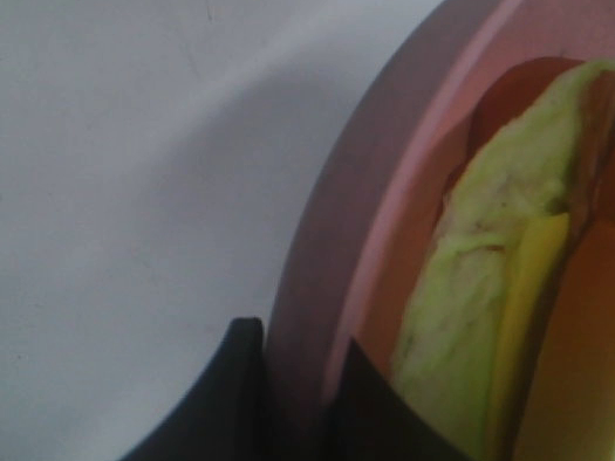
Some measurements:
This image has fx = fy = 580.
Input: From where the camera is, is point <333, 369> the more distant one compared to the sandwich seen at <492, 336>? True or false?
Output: False
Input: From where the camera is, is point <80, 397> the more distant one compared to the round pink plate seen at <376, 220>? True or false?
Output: True
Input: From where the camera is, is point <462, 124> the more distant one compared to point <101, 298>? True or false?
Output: False
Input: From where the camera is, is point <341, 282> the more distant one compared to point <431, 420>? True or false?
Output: False
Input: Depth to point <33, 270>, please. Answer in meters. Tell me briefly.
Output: 0.222m or so.
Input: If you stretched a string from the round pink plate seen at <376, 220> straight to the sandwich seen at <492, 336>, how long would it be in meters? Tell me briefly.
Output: It comes to 0.051m.
